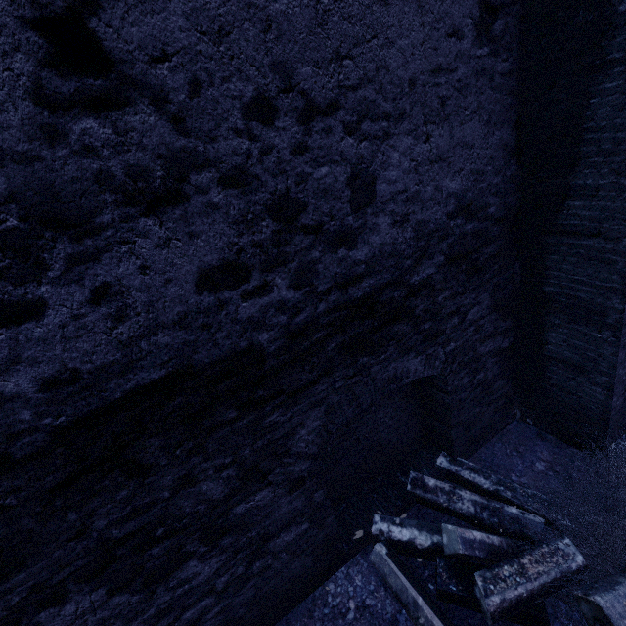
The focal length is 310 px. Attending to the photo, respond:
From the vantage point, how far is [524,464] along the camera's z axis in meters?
3.23

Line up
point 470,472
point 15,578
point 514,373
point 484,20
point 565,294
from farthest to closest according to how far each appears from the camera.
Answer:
1. point 514,373
2. point 470,472
3. point 565,294
4. point 484,20
5. point 15,578

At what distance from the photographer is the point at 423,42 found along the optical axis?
1.89 meters

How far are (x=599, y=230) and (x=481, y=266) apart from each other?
0.81 metres

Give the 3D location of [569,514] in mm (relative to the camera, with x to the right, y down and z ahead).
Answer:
(2008, 1579, 2447)

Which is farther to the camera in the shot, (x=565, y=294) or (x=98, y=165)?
(x=565, y=294)

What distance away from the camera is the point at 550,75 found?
2.27 meters

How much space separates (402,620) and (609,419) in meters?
2.47

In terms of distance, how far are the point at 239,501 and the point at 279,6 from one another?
2.77m

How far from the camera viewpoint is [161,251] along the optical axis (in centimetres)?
149

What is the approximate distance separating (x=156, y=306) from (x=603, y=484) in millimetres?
3725

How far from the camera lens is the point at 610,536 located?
2.26 m

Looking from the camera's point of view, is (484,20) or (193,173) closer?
(193,173)

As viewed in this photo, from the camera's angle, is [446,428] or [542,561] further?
[446,428]

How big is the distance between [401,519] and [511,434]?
1701 mm

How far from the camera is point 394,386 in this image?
2539 millimetres

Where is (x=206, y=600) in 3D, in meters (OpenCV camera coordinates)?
(-0.72, 1.96, 2.13)

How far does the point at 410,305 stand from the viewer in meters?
2.40

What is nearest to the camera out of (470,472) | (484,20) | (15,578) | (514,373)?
(15,578)

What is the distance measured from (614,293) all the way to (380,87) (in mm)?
2355

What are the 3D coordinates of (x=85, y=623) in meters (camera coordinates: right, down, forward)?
(-1.28, 1.74, 1.75)

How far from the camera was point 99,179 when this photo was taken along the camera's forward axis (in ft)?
4.29

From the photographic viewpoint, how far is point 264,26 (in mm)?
1466
